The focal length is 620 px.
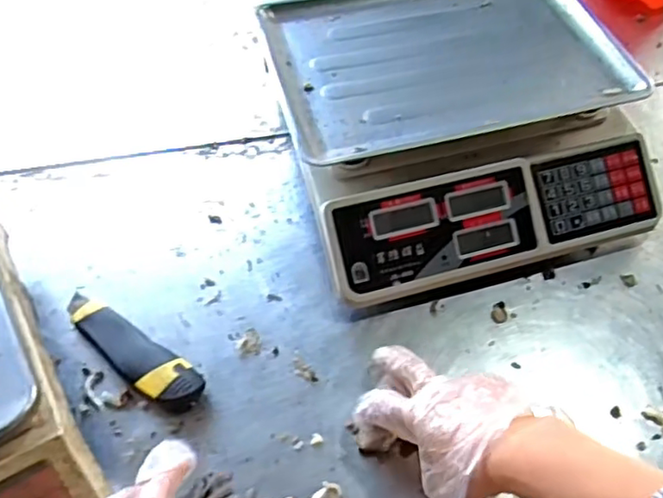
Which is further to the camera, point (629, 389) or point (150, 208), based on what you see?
point (150, 208)

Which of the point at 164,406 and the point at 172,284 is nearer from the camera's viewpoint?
the point at 164,406

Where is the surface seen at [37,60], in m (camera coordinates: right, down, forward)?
(-0.376, -0.242, 0.829)

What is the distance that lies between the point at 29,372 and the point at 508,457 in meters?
0.311

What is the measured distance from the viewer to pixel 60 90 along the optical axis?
80.3 centimetres

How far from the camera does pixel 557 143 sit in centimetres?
56.9

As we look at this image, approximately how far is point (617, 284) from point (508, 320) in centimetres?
11.7

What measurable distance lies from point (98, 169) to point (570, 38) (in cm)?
51.1

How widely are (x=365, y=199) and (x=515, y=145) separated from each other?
15.6 cm

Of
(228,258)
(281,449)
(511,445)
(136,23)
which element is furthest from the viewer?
(136,23)

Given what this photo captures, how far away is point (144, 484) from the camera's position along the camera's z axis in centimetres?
37.2

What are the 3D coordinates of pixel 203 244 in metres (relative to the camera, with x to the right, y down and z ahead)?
(-0.123, -0.005, 0.615)

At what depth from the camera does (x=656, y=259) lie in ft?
1.911

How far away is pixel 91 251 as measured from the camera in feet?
2.020

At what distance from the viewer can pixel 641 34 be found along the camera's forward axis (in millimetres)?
787

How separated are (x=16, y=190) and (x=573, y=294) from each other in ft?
1.867

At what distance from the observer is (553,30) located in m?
0.621

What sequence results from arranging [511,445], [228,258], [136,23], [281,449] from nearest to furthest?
[511,445] → [281,449] → [228,258] → [136,23]

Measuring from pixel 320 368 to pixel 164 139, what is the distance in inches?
14.77

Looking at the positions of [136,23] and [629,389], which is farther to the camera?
[136,23]

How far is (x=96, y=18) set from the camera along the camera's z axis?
87.4 centimetres

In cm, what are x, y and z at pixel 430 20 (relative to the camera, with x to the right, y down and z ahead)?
(10.5, -24.1, 64.7)

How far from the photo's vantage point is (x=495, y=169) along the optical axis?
552mm
